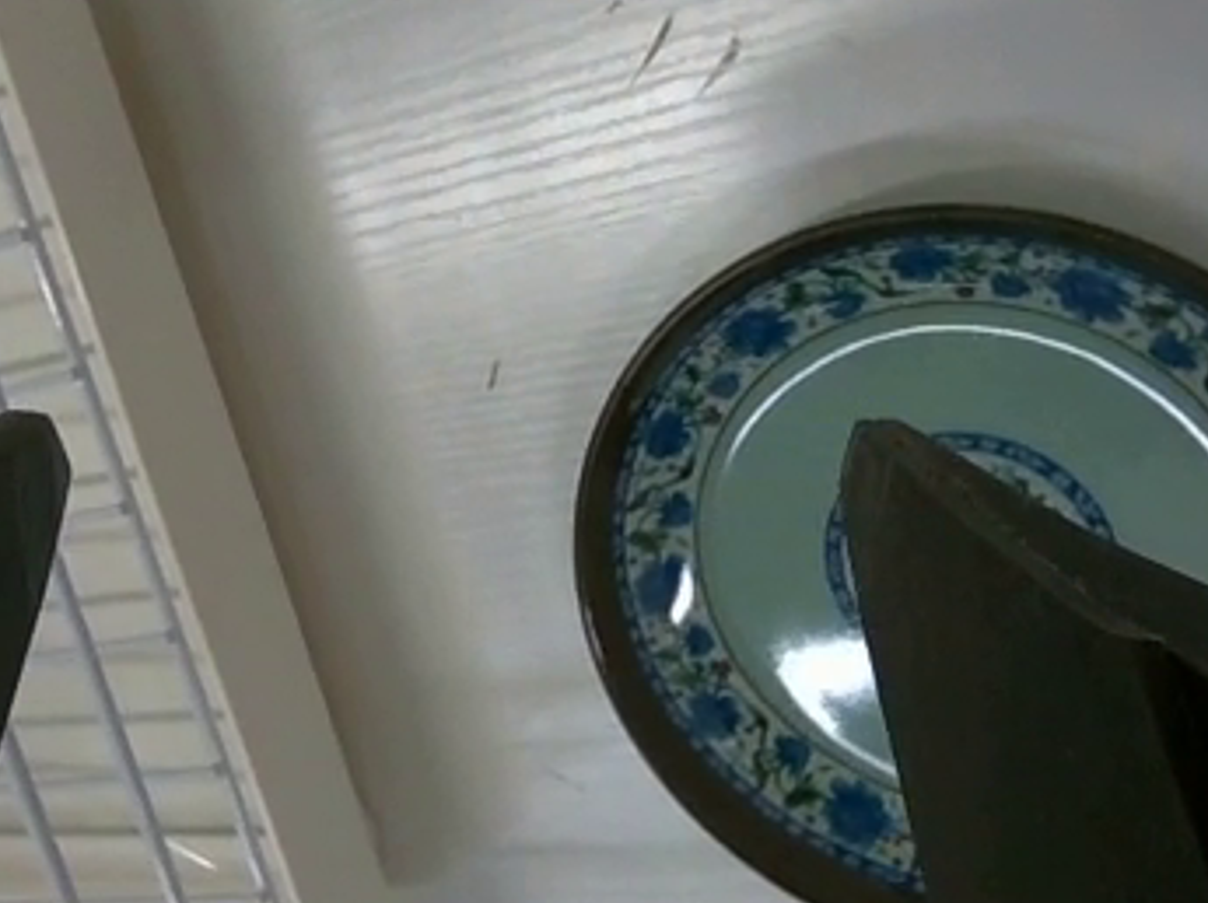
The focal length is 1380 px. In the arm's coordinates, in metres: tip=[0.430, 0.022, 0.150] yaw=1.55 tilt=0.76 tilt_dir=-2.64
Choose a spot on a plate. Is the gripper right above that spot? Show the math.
Plate: pixel (1101, 411)
Spot straight below the gripper: (743, 250)
Offset right in the picture ≈ 0.062 m
Offset up in the picture ≈ -0.027 m
Picture right, in the arm's axes = (cos(yaw), sin(yaw)) = (cos(1.55), sin(1.55)) = (0.021, 1.000)
Picture up, in the arm's axes = (-sin(yaw), cos(yaw)) = (-1.000, 0.021)
Move = offset right × picture right + offset up × picture up = 0.062 × (0.021, 1.000) + (-0.027) × (-1.000, 0.021) = (0.028, 0.061) m
Goal = tip + move = (0.430, 0.022) + (0.028, 0.061) = (0.458, 0.083) m
Length of the move = √(0.028² + 0.061²) = 0.067 m
Lined up (within 0.02 m)? 0.067 ≥ 0.02, so no
